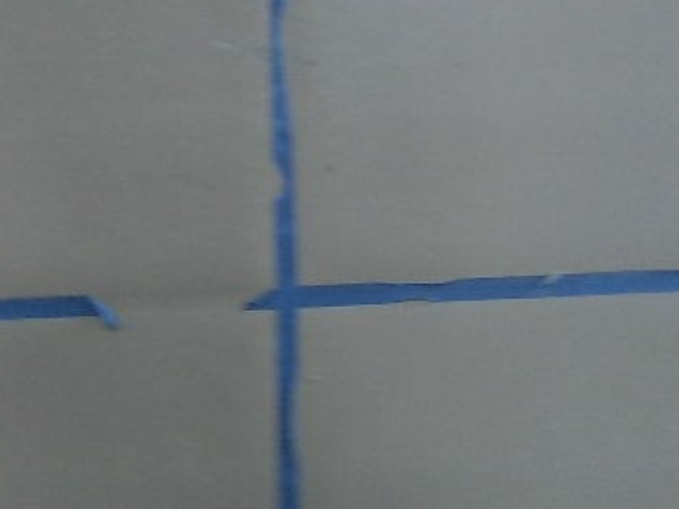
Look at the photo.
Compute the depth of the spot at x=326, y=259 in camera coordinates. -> 401 mm
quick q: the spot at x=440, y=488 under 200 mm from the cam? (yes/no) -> no
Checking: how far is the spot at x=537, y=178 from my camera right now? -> 404 mm
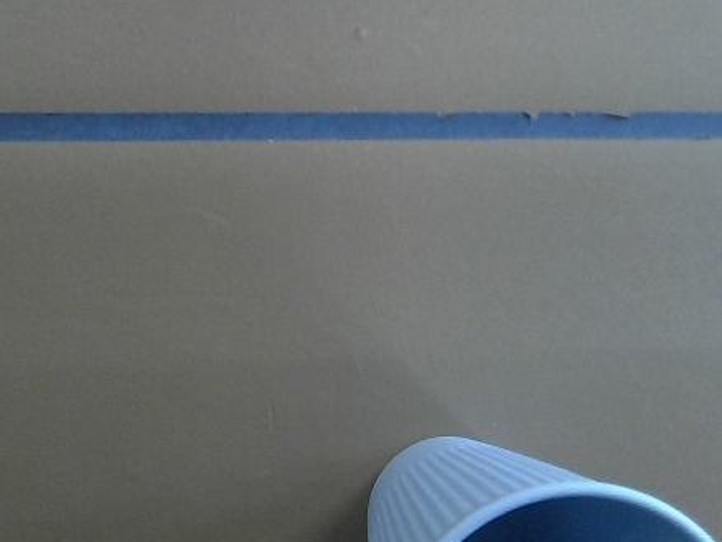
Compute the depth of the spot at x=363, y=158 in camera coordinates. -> 269 mm
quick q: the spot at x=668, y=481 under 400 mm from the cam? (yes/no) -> yes
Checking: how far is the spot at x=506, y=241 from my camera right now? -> 276 mm
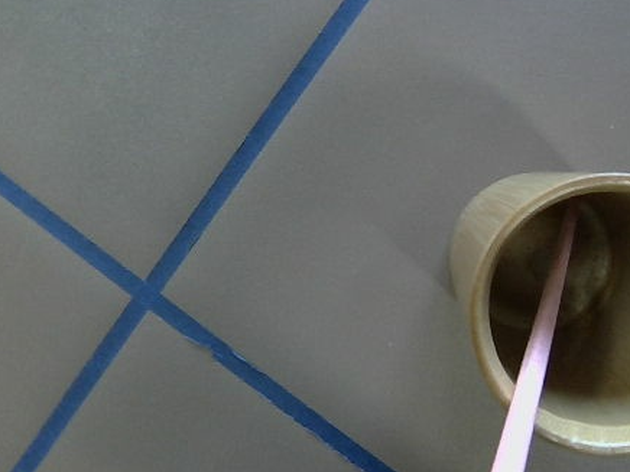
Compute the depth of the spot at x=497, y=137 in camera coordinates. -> 315 mm
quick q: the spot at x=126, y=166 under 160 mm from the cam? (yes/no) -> no
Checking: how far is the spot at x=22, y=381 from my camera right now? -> 363 mm
